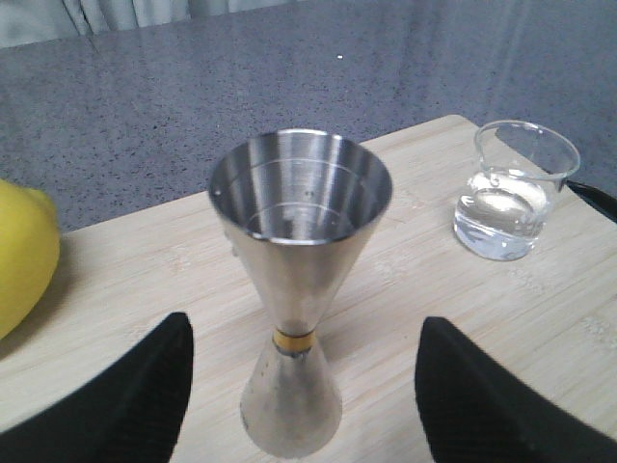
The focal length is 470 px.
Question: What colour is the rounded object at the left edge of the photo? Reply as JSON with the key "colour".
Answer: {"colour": "yellow"}

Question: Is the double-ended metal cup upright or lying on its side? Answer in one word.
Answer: Upright

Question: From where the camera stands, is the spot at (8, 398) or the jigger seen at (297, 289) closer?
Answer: the jigger seen at (297, 289)

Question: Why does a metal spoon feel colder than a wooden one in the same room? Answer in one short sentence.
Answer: Metal conducts heat away from your hand faster than wood does.

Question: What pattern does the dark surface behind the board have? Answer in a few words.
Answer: Fine speckles

